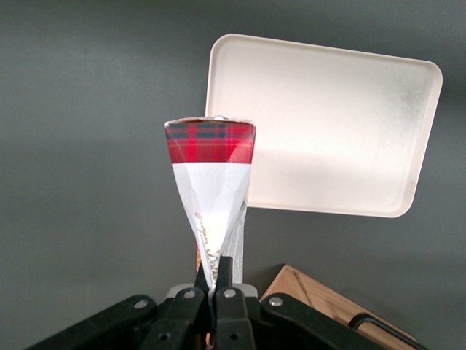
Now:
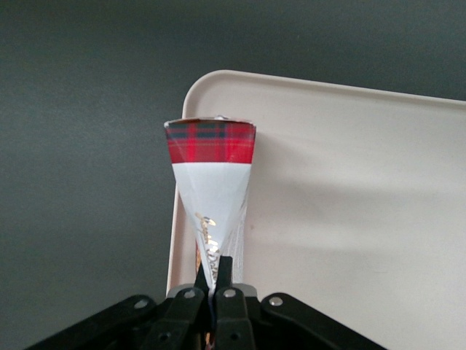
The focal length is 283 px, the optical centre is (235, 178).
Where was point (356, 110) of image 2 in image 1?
[305, 56]
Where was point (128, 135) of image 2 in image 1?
[178, 70]
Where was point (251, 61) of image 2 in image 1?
[246, 28]
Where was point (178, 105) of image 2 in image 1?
[206, 53]
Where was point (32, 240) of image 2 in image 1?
[125, 132]
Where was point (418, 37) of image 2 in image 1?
[339, 14]
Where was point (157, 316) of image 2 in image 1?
on the gripper
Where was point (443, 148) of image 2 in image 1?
[353, 79]
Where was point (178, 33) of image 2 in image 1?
[206, 11]
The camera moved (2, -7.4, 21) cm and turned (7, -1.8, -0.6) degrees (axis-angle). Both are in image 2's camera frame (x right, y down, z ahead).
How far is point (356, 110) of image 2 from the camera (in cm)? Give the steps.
In image 1: (305, 56)
Lens distortion: small
Corrected for the turn = (305, 56) rotated by (-7, 1.8, 0.6) degrees = (312, 95)
Shift in x = 312 - 356 = -44 px
Pixels from centre = 312 - 235 = 77 px
Depth = (focal length * move right - pixels from centre * move ahead) / shift = (283 * 2 - 77 * 21) / (-44) = (566 - 1617) / (-44) = -1051 / (-44) = 23.9 cm
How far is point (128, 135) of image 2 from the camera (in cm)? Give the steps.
In image 1: (178, 70)
Lens distortion: small
Corrected for the turn = (178, 70) rotated by (-7, 1.8, 0.6) degrees = (190, 108)
Shift in x = 190 - 128 = 62 px
Pixels from centre = 190 - 235 = -45 px
Depth = (focal length * move right - pixels from centre * move ahead) / shift = (283 * 2 - (-45) * 21) / 62 = (566 - (-945)) / 62 = 1511 / 62 = 24.4 cm
